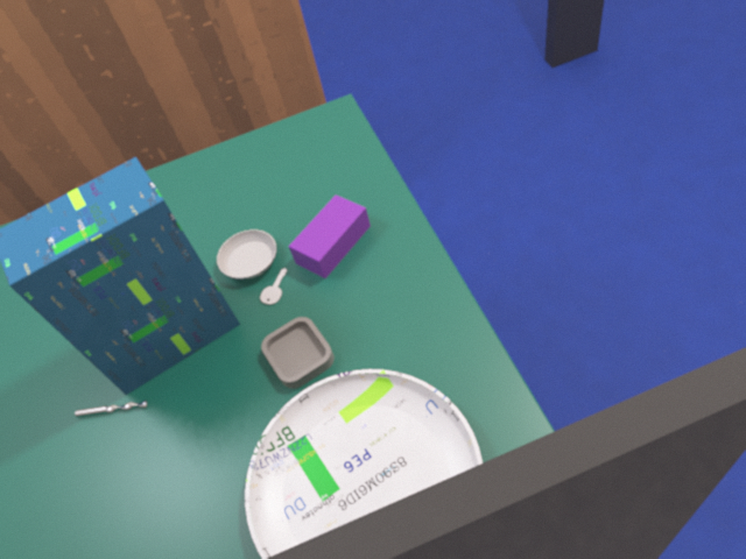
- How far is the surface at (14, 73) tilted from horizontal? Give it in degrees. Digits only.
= 90
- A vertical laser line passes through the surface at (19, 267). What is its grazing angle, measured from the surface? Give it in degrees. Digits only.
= 90
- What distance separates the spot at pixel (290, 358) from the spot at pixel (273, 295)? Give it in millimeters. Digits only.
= 100
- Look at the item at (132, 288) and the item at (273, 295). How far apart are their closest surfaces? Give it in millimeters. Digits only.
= 37
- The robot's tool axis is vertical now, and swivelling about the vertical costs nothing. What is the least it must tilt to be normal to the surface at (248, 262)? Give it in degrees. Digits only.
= 0
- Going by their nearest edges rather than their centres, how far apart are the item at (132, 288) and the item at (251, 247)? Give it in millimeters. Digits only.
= 16
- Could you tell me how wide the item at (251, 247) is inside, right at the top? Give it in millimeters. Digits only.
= 77
